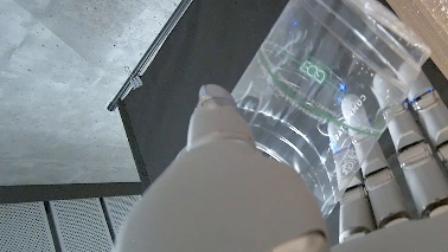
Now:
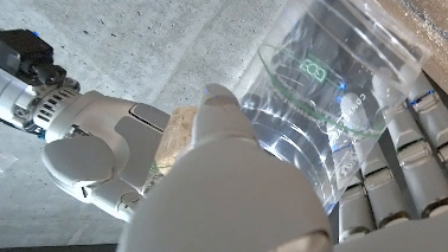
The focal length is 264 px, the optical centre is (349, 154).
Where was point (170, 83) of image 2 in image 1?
out of view
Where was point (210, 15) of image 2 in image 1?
out of view
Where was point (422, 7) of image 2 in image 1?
out of view
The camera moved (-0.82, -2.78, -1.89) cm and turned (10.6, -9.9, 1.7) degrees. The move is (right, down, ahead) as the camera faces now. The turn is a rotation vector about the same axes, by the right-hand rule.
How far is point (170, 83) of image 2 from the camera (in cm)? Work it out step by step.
In image 1: out of view, so can't triangulate
Depth by eye ≈ 91.5 cm
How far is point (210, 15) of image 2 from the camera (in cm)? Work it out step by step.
In image 1: out of view, so can't triangulate
Depth by eye ≈ 83.2 cm
